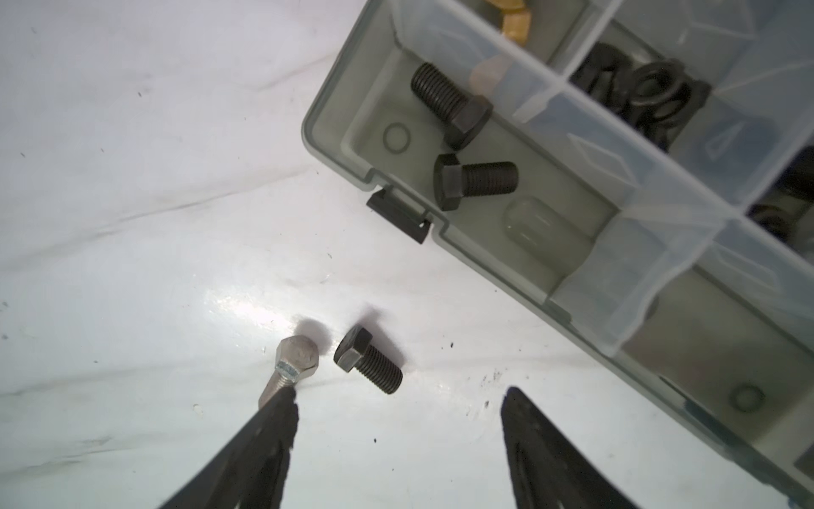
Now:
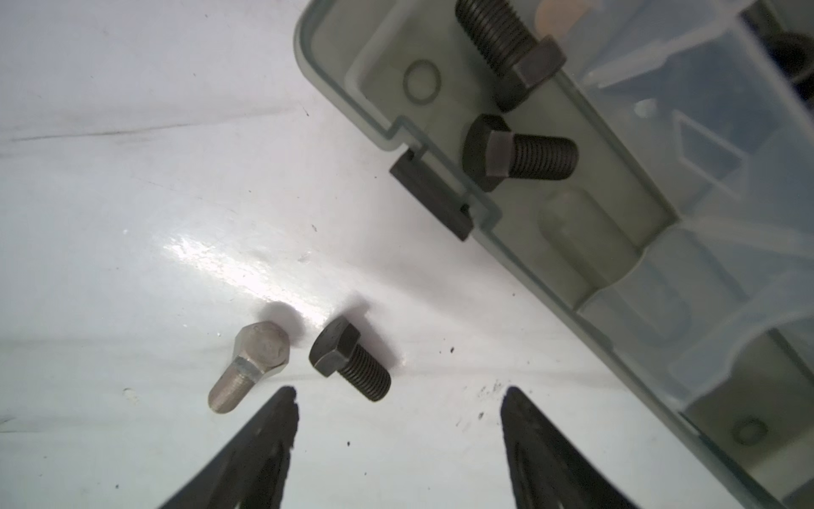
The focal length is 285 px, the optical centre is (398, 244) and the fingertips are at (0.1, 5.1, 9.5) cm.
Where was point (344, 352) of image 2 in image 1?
[358, 349]
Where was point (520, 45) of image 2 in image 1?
[457, 105]
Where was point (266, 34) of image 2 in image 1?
[287, 124]
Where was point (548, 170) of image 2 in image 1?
[496, 187]
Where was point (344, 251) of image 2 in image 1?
[355, 271]
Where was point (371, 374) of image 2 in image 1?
[384, 370]
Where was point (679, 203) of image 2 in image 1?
[617, 198]
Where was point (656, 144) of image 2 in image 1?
[574, 156]
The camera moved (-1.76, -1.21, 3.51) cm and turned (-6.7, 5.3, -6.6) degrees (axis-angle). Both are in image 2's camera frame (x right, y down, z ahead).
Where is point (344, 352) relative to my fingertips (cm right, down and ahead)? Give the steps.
In image 1: (358, 349)
Lens distortion: small
Without the rotation = (358, 349) rotated by (6.7, -5.3, 6.6) degrees = (323, 308)
Disparity in y = 308 - 352 = -44 px
Pixels from centre = 308 - 244 = 64 px
Depth = (focal length * move down - pixels from centre * move ahead) / disparity = (285 * (-1.21) - 64 * 3.51) / (-44) = (-344.85 - 224.64) / (-44) = -569.49 / (-44) = 12.9 cm
Right of the camera: about -2.5 cm
Down from the camera: about 4.6 cm
Offset = (right, down, depth) - fingertips = (-2.5, 4.6, 12.9) - (0.1, 5.1, 9.5) = (-2.6, -0.5, 3.4) cm
Would the fingertips close on that exact spot? no
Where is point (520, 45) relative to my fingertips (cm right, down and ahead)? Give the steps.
In image 1: (457, 105)
Lens distortion: small
Without the rotation = (457, 105) rotated by (6.7, -5.3, 6.6) degrees = (451, 71)
Disparity in x = 451 - 520 = -69 px
Pixels from centre = 451 - 398 = 53 px
Depth = (focal length * move right - pixels from centre * move ahead) / disparity = (285 * (-1.76) - 53 * 3.51) / (-69) = (-501.6 - 186.03) / (-69) = -687.63 / (-69) = 10.0 cm
Right of the camera: about 4.3 cm
Down from the camera: about -6.5 cm
Offset = (right, down, depth) - fingertips = (4.3, -6.5, 10.0) - (0.1, 5.1, 9.5) = (4.2, -11.6, 0.5) cm
Would the fingertips close on that exact spot? no
